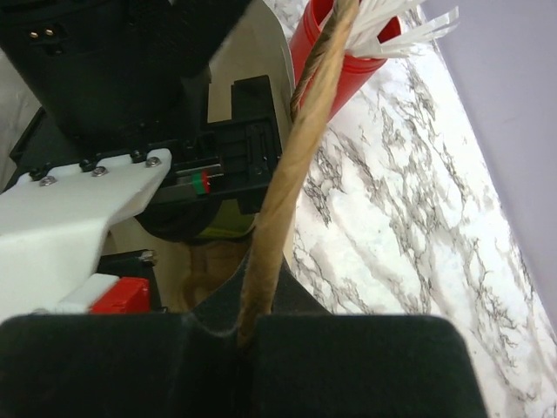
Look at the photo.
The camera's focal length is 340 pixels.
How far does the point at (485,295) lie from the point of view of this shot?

In camera coordinates, the point at (485,295) has a depth of 52.4 centimetres.

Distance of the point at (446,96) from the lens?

In this image, the depth of the point at (446,96) is roughly 59.0 centimetres.

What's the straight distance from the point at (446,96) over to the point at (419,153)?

The point at (446,96) and the point at (419,153) are 13.6 centimetres apart.

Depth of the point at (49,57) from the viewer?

The estimated depth of the point at (49,57) from the camera is 11.1 centimetres.

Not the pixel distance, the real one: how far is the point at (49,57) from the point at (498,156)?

The point at (498,156) lies at a distance from the point at (49,57) of about 64.2 centimetres.

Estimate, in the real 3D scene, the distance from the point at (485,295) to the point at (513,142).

The distance of the point at (485,295) from the point at (513,142) is about 24.9 centimetres.

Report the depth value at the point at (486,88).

The distance between the lens and the point at (486,88) is 56.3 centimetres.

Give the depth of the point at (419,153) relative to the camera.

The distance between the camera and the point at (419,153) comes out to 54.3 centimetres.

